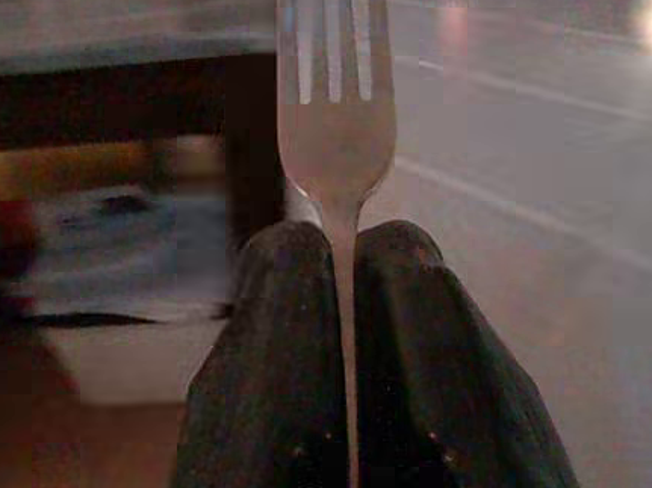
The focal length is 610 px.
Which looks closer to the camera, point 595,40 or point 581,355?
point 581,355

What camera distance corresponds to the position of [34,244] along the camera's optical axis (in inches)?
39.10

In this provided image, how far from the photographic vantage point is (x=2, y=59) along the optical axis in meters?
0.43

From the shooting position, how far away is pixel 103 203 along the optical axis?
3.409 ft

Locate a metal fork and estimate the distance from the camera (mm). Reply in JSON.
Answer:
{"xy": [338, 142], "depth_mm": 113}

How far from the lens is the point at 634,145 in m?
0.29

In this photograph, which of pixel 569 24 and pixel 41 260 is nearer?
pixel 569 24

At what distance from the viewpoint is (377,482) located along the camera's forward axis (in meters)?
0.07

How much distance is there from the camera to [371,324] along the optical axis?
0.08 metres

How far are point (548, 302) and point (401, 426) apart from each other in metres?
0.15

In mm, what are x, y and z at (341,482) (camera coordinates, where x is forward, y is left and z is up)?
(64, -1, -25)

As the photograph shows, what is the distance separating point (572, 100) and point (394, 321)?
293 mm

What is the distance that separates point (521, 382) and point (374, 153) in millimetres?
54

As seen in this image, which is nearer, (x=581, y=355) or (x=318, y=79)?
(x=318, y=79)

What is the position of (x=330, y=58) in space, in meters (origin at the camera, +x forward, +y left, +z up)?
(0.122, -0.001, 0.038)

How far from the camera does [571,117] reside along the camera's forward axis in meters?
0.31

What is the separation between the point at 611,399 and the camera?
0.546 ft

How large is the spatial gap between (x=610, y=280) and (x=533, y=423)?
0.16 metres
